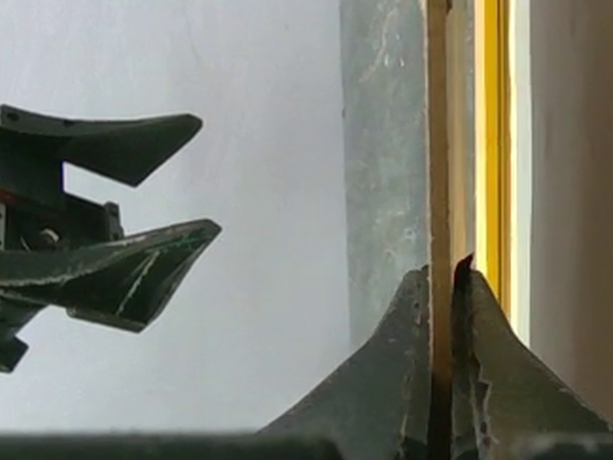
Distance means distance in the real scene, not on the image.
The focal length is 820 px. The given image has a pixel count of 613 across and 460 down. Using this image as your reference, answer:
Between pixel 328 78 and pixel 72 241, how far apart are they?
1.510ft

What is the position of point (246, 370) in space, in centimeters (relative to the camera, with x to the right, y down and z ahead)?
(-6.3, 16.0, 97.5)

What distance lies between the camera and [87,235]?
1.824ft

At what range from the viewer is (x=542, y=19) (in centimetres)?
37.9

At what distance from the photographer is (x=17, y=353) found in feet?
1.959

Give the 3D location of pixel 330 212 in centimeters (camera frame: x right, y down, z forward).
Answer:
(3.1, -2.0, 95.8)

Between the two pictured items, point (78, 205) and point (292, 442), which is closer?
point (292, 442)

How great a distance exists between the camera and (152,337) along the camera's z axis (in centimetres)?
95.0

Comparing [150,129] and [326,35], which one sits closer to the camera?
[150,129]

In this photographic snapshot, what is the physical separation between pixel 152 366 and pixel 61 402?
0.323 ft

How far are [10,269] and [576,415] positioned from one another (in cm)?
43.1

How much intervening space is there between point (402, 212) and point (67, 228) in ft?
0.810

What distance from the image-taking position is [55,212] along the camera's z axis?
0.546 m

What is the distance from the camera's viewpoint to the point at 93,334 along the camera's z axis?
3.084 feet

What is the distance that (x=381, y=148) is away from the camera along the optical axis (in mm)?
703

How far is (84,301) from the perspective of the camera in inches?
19.52

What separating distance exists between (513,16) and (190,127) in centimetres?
23.9

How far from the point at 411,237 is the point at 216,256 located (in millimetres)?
361

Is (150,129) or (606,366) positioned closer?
(606,366)

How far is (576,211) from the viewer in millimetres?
359

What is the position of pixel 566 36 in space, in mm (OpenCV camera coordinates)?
(119, -89, 358)

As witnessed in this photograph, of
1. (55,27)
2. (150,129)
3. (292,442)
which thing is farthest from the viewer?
(55,27)

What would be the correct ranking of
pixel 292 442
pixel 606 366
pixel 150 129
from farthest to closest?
pixel 150 129 > pixel 606 366 > pixel 292 442
